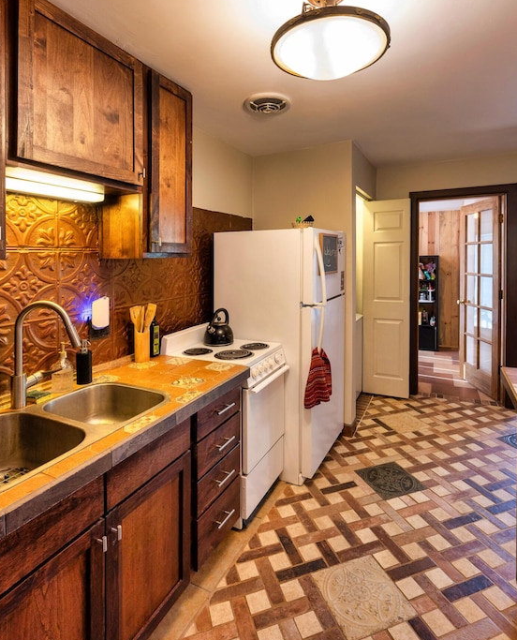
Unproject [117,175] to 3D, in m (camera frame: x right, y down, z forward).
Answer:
(-0.59, -0.60, 1.69)

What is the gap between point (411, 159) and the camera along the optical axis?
397 centimetres

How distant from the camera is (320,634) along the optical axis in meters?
1.56

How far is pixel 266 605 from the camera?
1.69 m

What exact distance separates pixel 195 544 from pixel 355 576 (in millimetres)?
776

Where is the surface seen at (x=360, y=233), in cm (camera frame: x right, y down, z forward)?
(110, -93, 435)

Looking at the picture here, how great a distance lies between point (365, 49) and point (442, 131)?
203 cm

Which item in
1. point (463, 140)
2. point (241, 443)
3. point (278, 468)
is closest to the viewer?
point (241, 443)

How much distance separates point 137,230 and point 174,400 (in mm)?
838

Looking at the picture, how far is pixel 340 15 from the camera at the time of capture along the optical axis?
4.09ft

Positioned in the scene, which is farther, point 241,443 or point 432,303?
point 432,303

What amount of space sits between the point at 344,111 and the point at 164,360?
192 centimetres

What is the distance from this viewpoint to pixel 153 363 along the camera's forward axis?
2204mm

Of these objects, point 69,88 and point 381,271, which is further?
point 381,271

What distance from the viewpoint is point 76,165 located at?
4.89 feet

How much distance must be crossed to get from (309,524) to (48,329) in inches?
67.4

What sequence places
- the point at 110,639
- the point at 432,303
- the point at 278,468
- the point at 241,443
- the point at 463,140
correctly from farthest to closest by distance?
the point at 432,303, the point at 463,140, the point at 278,468, the point at 241,443, the point at 110,639

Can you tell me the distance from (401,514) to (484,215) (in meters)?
3.46

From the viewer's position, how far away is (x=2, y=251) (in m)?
1.22

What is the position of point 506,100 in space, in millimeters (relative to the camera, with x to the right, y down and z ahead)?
(1540, -1361, 2527)

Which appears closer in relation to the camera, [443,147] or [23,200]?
[23,200]

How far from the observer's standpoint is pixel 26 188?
157 centimetres

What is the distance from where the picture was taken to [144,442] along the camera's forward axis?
130 cm
